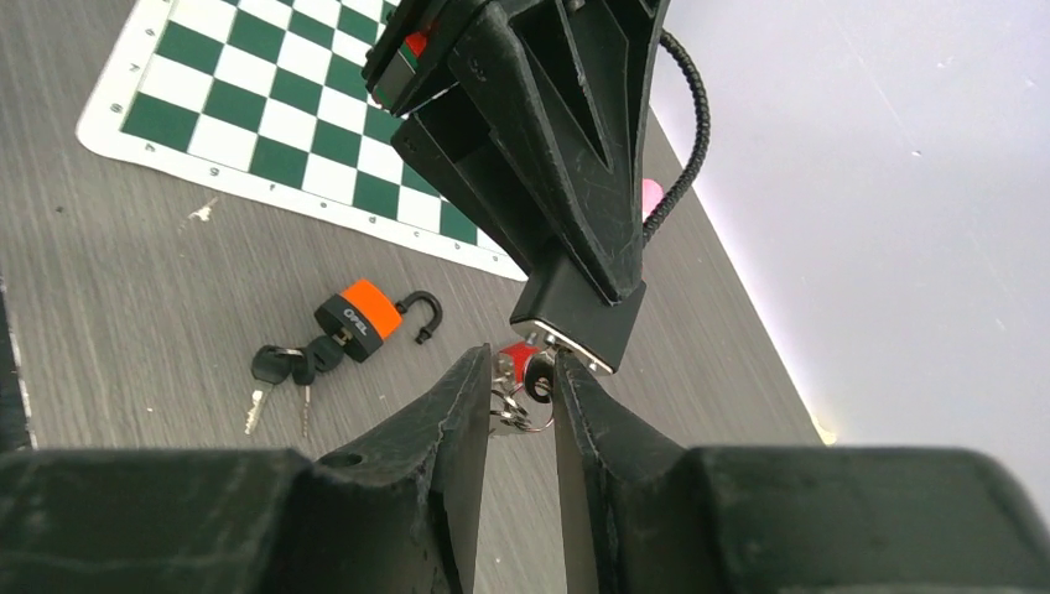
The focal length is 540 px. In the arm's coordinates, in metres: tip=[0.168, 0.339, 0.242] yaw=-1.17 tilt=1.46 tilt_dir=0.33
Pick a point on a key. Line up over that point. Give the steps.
Key: pixel (271, 361)
Going straight down, the gripper lands at: (310, 499)
Error right in the picture: about -0.042 m
Error up in the picture: about 0.073 m
Picture right, in the arm's axes = (cos(yaw), sin(yaw)) = (cos(-1.17), sin(-1.17)) = (0.390, -0.921)
Picture up, in the arm's axes = (-sin(yaw), cos(yaw)) = (0.921, 0.390)
Move = error right * picture right + error up * picture up = -0.042 * (0.390, -0.921) + 0.073 * (0.921, 0.390) = (0.051, 0.067) m
Goal = tip + move = (0.168, 0.339) + (0.051, 0.067) = (0.219, 0.406) m
Length of the move = sqrt(0.051^2 + 0.067^2) = 0.084 m
Lined up already (within 0.02 m)? 0.084 >= 0.02, so no
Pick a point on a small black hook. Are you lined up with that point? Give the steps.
Small black hook: pixel (421, 296)
Going straight down, the gripper lands at: (310, 499)
Error right in the picture: about 0.047 m
Error up in the picture: about 0.153 m
Picture right, in the arm's axes = (cos(yaw), sin(yaw)) = (cos(-1.17), sin(-1.17)) = (0.390, -0.921)
Picture up, in the arm's axes = (-sin(yaw), cos(yaw)) = (0.921, 0.390)
Move = error right * picture right + error up * picture up = 0.047 * (0.390, -0.921) + 0.153 * (0.921, 0.390) = (0.159, 0.016) m
Goal = tip + move = (0.168, 0.339) + (0.159, 0.016) = (0.327, 0.355) m
Length of the move = sqrt(0.159^2 + 0.016^2) = 0.160 m
Lined up (within 0.02 m)? 0.160 >= 0.02, so no
